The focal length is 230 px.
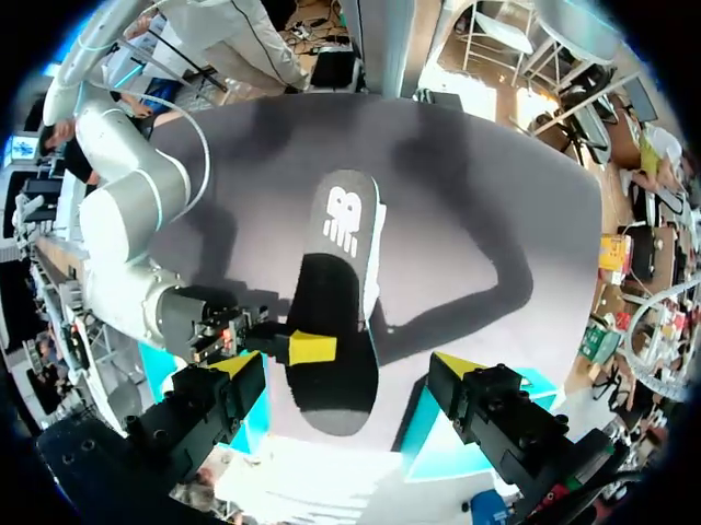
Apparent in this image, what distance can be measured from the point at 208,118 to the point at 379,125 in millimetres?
492

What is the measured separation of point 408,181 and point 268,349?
0.427 m

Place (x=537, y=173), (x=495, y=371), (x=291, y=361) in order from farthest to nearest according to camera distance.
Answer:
(x=537, y=173), (x=291, y=361), (x=495, y=371)

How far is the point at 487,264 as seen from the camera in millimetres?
463

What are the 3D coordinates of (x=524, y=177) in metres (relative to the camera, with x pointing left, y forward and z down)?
(-0.442, 0.426, -0.227)

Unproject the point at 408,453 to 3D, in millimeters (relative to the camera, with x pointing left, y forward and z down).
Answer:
(-159, 457, 496)

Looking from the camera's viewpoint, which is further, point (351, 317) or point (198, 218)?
point (198, 218)

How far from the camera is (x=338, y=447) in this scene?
0.553 m

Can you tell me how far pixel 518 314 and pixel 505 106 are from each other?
1506mm

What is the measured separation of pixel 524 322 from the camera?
1.536 feet

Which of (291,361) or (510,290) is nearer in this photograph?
(291,361)

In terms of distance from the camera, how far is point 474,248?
463 mm

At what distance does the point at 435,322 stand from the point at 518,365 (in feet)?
1.064

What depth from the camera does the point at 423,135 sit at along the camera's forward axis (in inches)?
17.44

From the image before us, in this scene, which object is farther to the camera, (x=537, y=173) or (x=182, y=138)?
(x=182, y=138)

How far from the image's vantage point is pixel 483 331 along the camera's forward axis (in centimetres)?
48.1

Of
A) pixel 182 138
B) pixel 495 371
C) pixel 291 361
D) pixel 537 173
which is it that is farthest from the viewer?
pixel 182 138

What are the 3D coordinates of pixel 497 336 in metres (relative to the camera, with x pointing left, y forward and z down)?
(-0.377, 0.479, 0.173)

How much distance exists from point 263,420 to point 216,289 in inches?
15.21

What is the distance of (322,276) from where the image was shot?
7.56 inches

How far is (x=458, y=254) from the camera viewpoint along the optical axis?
468mm

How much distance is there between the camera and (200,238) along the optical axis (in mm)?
518

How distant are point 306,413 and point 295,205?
41.4cm
